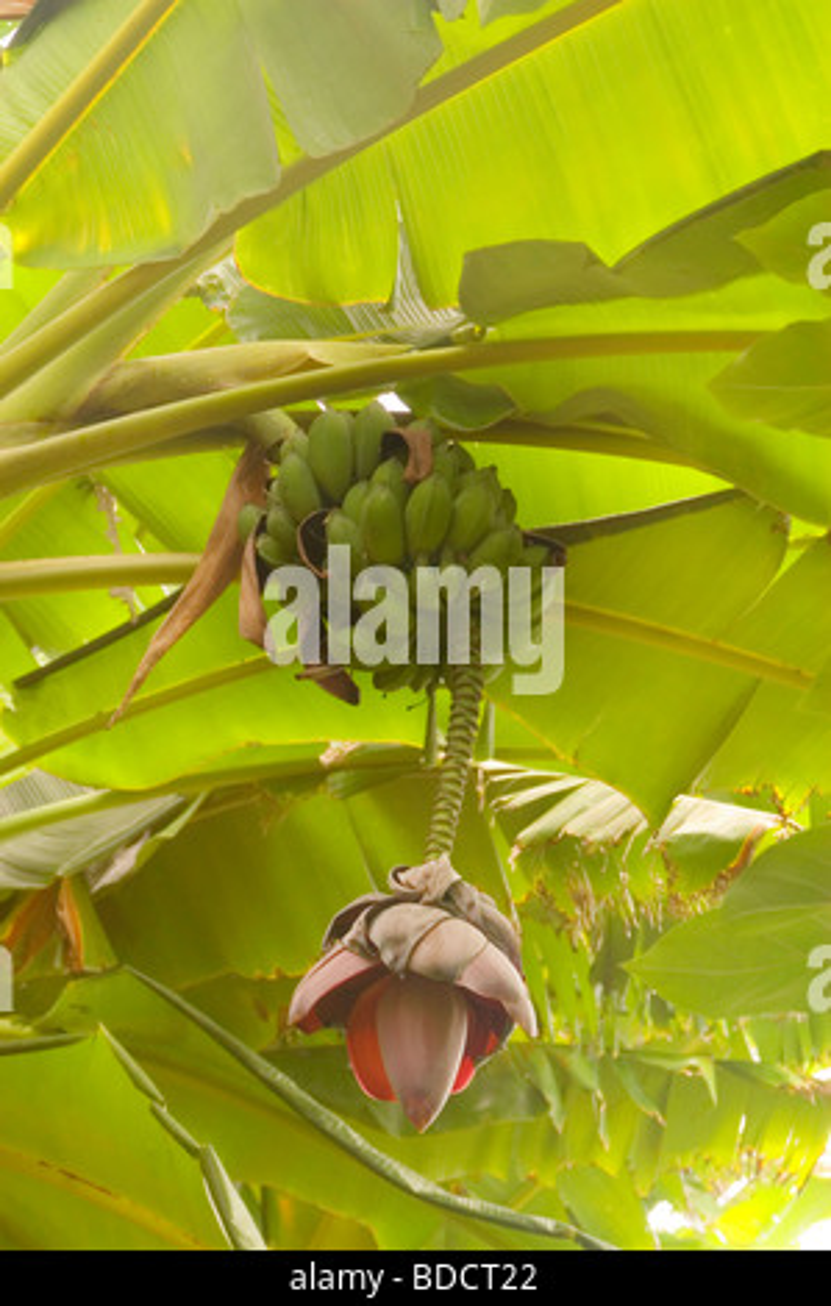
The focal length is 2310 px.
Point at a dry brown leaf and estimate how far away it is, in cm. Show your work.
Position in the image: (207, 568)
Edge pixels: (115, 723), (265, 459)
Size in pixels = sqrt((265 - 115)^2 + (723 - 459)^2) = 304 px
Real size ≈ 27.6 cm
Distance from the camera = focal length * real size / size in pixels = 2310 * 27.6 / 304 = 209.7 cm
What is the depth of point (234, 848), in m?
2.969
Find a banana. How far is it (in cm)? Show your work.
Position in the image: (332, 454)
Edge pixels: (329, 412), (334, 501)
Size in pixels = sqrt((334 - 329)^2 + (501 - 412)^2) = 89 px
Real size ≈ 8.2 cm
Distance from the camera = focal length * real size / size in pixels = 2310 * 8.2 / 89 = 212.8 cm
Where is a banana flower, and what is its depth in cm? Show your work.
Position in the image: (418, 987)
Edge pixels: (390, 1098), (446, 857)
Size in pixels = sqrt((446 - 390)^2 + (1098 - 857)^2) = 247 px
Real size ≈ 20.7 cm
Distance from the camera = focal length * real size / size in pixels = 2310 * 20.7 / 247 = 193.6 cm
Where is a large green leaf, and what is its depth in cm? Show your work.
Position in the image: (643, 679)
Edge pixels: (598, 776), (721, 501)
Size in pixels = sqrt((721 - 598)^2 + (776 - 501)^2) = 301 px
Real size ≈ 32.6 cm
Distance from the camera = focal length * real size / size in pixels = 2310 * 32.6 / 301 = 250.2 cm
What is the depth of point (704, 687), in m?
2.532
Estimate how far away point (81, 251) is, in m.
2.054
